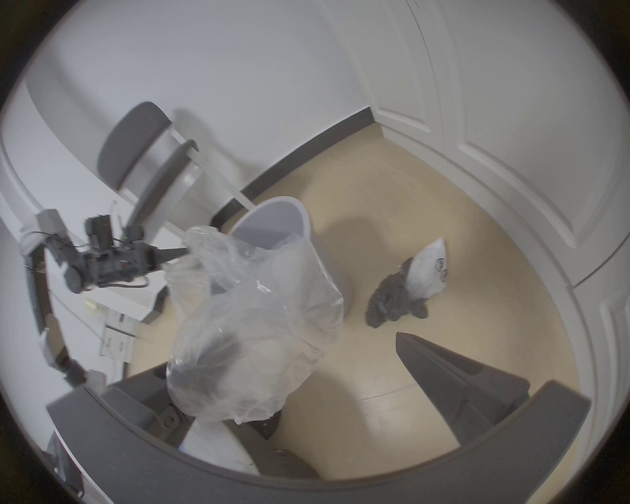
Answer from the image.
[INFO] depth reading for point (169,240): 28.7 in
[INFO] depth reading for point (241,147): 28.8 in
[INFO] depth reading for point (296,109): 25.4 in
[INFO] depth reading for point (349,368): 12.1 in
